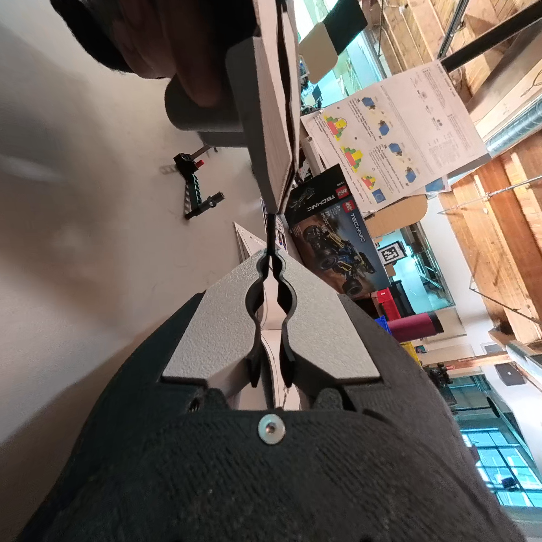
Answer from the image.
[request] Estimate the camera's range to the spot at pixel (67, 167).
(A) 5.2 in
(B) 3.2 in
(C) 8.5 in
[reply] A
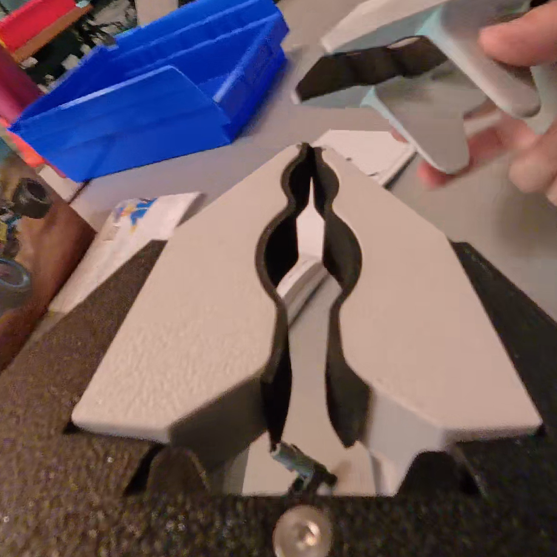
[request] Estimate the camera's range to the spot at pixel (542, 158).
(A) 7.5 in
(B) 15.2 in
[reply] A
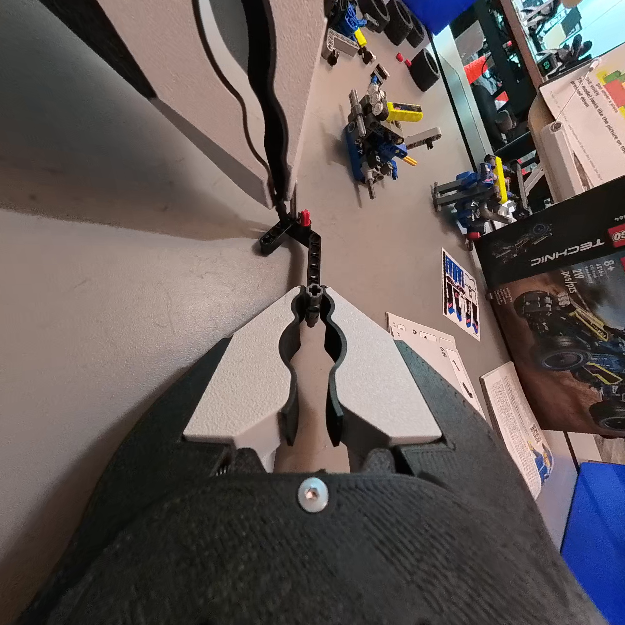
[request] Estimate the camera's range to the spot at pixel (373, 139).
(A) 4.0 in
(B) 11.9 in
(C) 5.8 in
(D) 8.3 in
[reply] D
